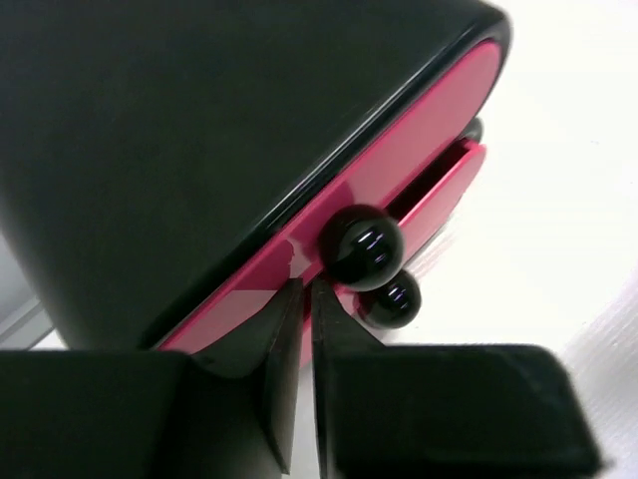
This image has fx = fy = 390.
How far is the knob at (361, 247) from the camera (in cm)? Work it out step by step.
Actual span ≈ 2.8 cm
Edges: (324, 226), (399, 268)
Apparent span = √((399 − 324)² + (268 − 226)²) = 86 px
Depth = focal length × actual span / apparent span = 390 × 2.8 / 86 = 12.7 cm
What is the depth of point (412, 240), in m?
0.201
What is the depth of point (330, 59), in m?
0.121
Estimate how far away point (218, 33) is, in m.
0.134
